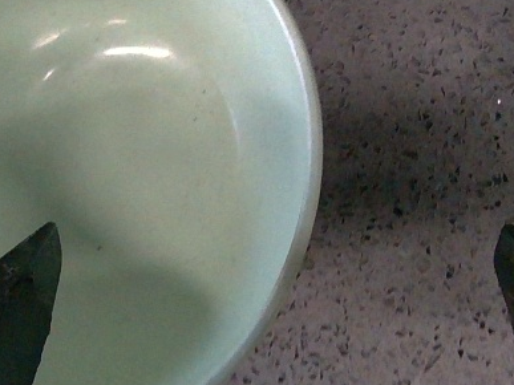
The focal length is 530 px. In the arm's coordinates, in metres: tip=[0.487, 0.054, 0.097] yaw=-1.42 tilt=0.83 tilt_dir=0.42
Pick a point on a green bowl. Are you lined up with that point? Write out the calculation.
Green bowl: at (81, 63)
Spot straight below the gripper: (268, 238)
Gap right in the picture ≈ -0.068 m
Gap up in the picture ≈ 0.058 m
Picture right, in the arm's axes = (cos(yaw), sin(yaw)) = (cos(-1.42), sin(-1.42)) = (0.150, -0.989)
Picture up, in the arm's axes = (-sin(yaw), cos(yaw)) = (0.989, 0.150)
Move = gap right × picture right + gap up × picture up = -0.068 × (0.150, -0.989) + 0.058 × (0.989, 0.150) = (0.047, 0.076) m
New position = tip + move = (0.487, 0.054) + (0.047, 0.076) = (0.534, 0.130) m
Length of the move = √(0.047² + 0.076²) = 0.089 m
Lined up (within 0.02 m)? 0.089 ≥ 0.02, so no
